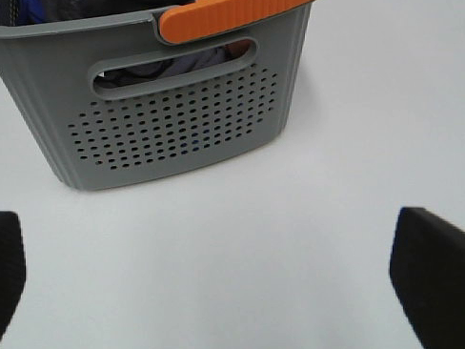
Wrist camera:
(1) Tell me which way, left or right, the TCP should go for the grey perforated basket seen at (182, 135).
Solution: left
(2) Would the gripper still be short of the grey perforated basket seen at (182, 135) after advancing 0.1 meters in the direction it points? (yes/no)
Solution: yes
